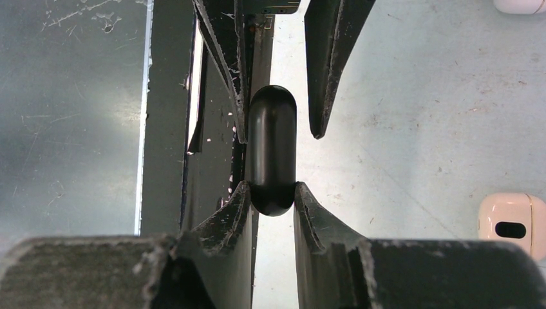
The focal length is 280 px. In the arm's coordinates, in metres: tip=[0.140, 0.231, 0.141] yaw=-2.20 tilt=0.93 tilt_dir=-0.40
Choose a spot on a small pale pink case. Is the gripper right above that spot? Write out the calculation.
Small pale pink case: at (512, 212)
Spot straight below the gripper: (273, 188)
Error right in the image ≈ 0.156 m
Error up in the image ≈ -0.026 m
Image right, in the arm's axes = (cos(yaw), sin(yaw)) = (cos(-2.20), sin(-2.20)) = (-0.589, -0.808)
Image up, in the arm's axes = (-sin(yaw), cos(yaw)) = (0.808, -0.589)
Move = error right × image right + error up × image up = 0.156 × (-0.589, -0.808) + (-0.026) × (0.808, -0.589) = (-0.113, -0.111) m
Target = tip + move = (0.140, 0.231) + (-0.113, -0.111) = (0.027, 0.120) m
Length of the move = √((-0.113)² + (-0.111)²) = 0.158 m
Lined up (within 0.02 m)? 0.158 ≥ 0.02, so no
